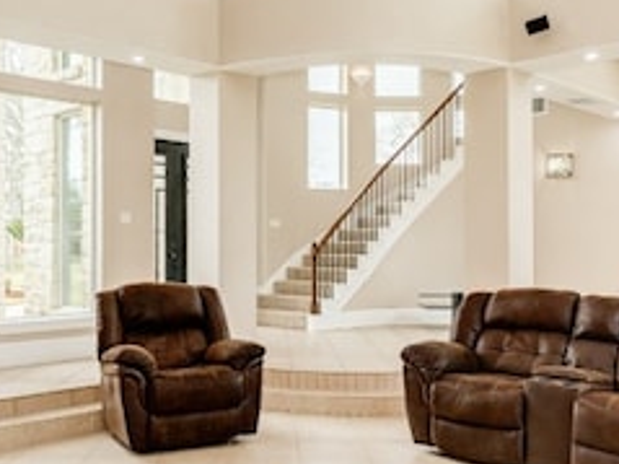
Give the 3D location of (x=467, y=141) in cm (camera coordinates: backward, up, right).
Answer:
(-703, 83, 143)

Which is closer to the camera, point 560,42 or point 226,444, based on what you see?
point 226,444

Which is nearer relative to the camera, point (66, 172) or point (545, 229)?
point (66, 172)

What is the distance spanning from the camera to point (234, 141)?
22.5ft

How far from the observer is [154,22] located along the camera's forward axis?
20.2ft

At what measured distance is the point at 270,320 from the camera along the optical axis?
9.01 meters

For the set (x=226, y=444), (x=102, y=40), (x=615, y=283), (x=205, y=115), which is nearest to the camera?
(x=226, y=444)

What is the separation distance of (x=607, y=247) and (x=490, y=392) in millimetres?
5609

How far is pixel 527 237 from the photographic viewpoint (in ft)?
22.6

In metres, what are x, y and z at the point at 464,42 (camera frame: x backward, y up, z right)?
(-6.48, 1.60, 1.29)

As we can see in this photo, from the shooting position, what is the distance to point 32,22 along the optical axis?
17.4 feet

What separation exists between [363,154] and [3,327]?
235 inches

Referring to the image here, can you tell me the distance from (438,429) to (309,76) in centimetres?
689

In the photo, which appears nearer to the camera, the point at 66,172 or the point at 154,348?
the point at 154,348

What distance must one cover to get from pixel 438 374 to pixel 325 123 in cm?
657

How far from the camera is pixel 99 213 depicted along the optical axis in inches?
281

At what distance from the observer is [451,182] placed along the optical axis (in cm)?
965

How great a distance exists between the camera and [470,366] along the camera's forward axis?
15.9 feet

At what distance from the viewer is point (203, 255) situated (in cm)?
684

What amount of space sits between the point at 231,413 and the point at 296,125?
6204 mm

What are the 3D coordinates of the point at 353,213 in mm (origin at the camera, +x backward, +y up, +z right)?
(-9809, 234, 540)

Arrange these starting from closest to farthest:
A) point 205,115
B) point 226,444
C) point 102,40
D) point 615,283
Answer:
point 226,444
point 102,40
point 205,115
point 615,283

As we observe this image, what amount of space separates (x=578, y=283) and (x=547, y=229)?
30.6 inches
